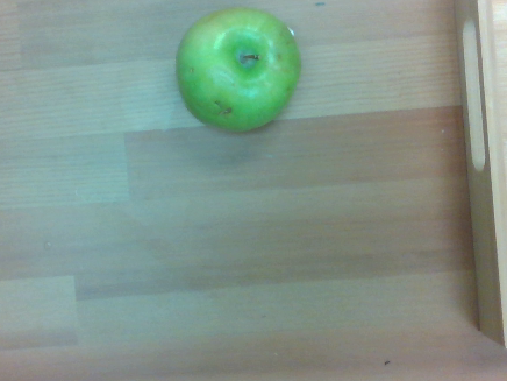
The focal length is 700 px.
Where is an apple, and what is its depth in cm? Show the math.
Pixel: (238, 68)
Opposite edges: (176, 70), (299, 70)
Apparent size = 299 - 176 = 123 px
Actual size: about 6.8 cm
Depth = focal length * actual size / apparent size = 700 * 6.8 / 123 = 38.7 cm
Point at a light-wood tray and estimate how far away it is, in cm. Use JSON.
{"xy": [492, 120], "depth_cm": 37.4}
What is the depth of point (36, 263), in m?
0.419
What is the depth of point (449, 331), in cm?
41.1
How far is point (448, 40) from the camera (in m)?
0.418
